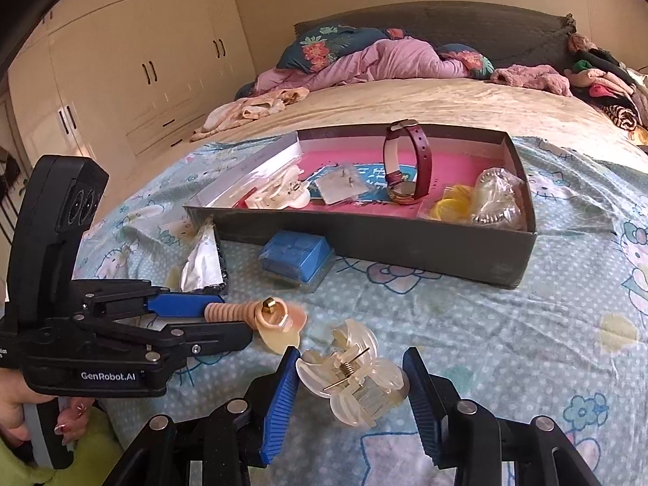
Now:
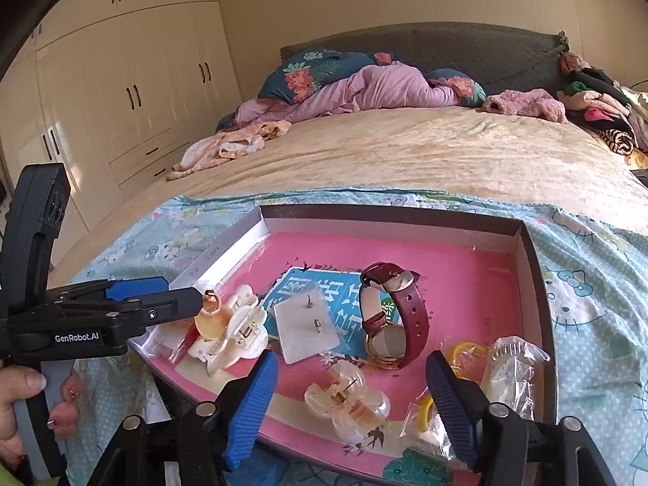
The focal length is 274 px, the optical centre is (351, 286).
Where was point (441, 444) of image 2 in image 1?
hidden
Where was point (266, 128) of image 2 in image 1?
[286, 93]
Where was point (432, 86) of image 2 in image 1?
[443, 59]
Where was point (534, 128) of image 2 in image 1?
[537, 97]
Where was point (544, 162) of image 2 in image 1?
[540, 118]
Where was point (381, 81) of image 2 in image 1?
[393, 53]
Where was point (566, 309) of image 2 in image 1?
[545, 188]
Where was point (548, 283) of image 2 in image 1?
[530, 175]
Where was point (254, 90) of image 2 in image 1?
[271, 63]
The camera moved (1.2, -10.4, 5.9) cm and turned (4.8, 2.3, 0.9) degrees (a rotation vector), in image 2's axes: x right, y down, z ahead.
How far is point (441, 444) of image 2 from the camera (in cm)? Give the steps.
In image 1: hidden, so can't triangulate
Depth by eye ≈ 11.2 cm
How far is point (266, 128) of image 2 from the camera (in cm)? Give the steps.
In image 1: (286, 93)
Lens distortion: too large to triangulate
Depth by eye ≈ 95.5 cm
